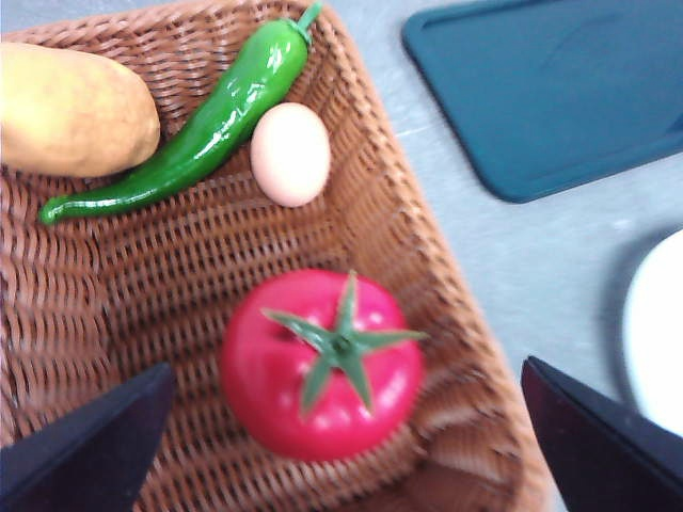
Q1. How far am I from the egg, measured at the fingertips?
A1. 0.159 metres

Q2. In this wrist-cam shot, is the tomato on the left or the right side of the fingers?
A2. Left

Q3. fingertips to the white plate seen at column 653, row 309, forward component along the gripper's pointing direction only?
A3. 0.148 metres

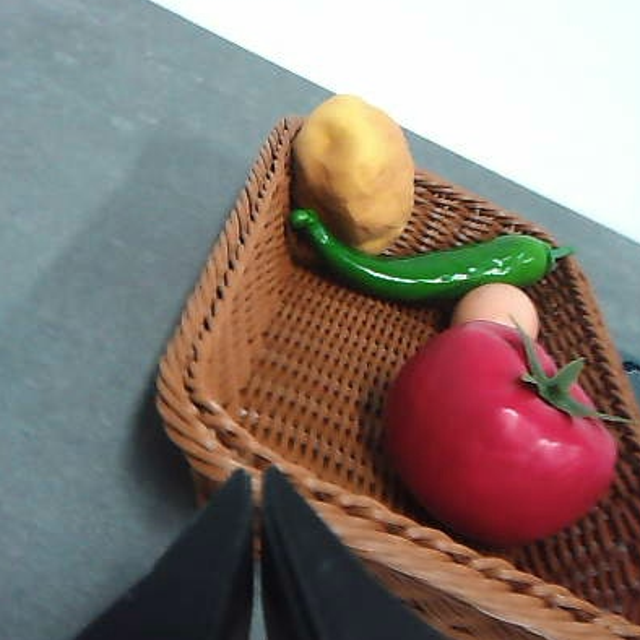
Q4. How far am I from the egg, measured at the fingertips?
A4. 0.286 metres

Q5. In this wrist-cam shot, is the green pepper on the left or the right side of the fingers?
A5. Right

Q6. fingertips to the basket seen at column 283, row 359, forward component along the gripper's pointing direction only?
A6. 0.196 metres

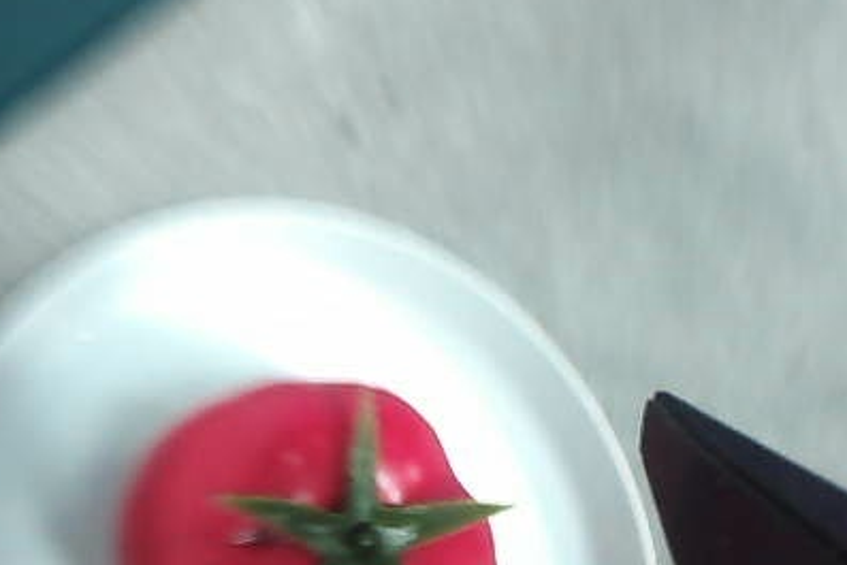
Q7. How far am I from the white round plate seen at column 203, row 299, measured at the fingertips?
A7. 0.163 metres

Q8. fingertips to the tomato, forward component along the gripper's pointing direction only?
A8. 0.050 metres

